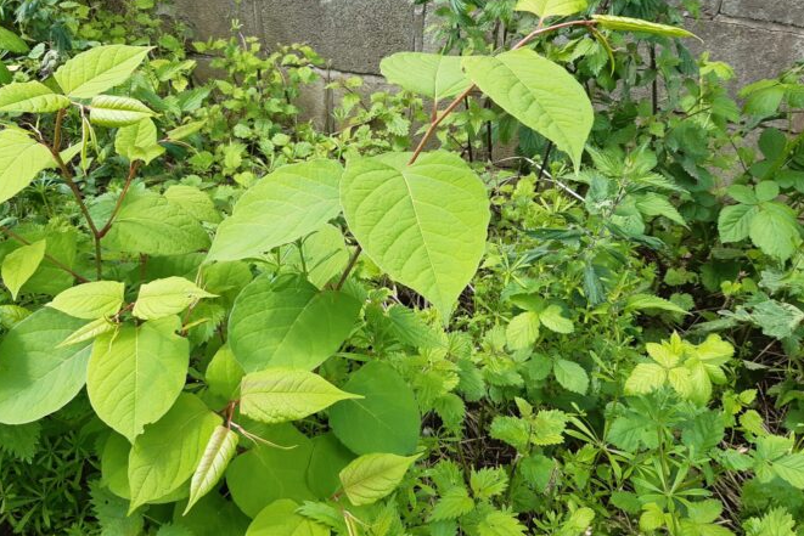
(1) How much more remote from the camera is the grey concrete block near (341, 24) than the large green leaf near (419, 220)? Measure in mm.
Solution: Relative to the large green leaf near (419, 220), the grey concrete block near (341, 24) is further back by 1438 mm.
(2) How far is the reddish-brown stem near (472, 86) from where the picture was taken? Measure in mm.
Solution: The reddish-brown stem near (472, 86) has a depth from the camera of 711 mm.
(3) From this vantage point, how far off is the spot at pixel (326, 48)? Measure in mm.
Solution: The spot at pixel (326, 48) is at a depth of 2092 mm.
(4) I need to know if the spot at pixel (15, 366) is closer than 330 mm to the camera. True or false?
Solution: false
